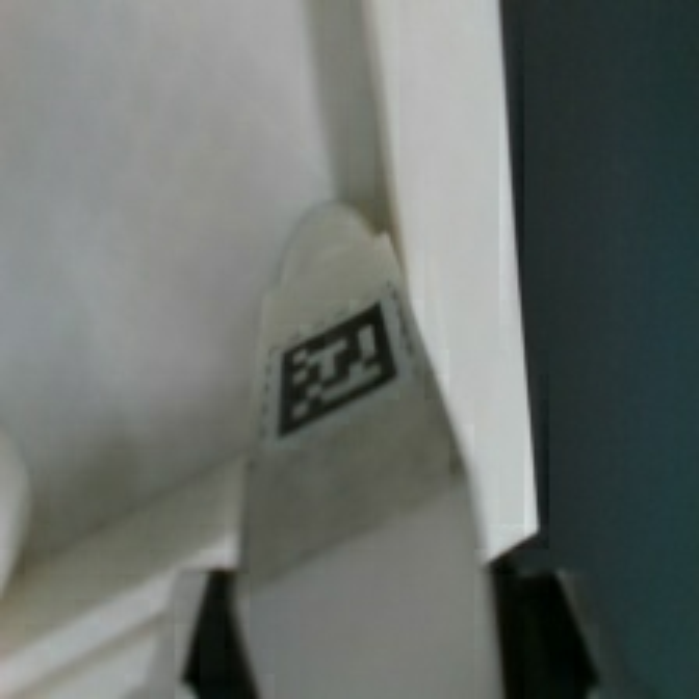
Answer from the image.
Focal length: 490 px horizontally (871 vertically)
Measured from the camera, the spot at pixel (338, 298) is 103 mm away.
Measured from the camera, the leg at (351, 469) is 68 mm away.
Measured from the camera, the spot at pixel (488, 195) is 119 mm away.
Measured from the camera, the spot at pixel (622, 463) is 173 mm away.
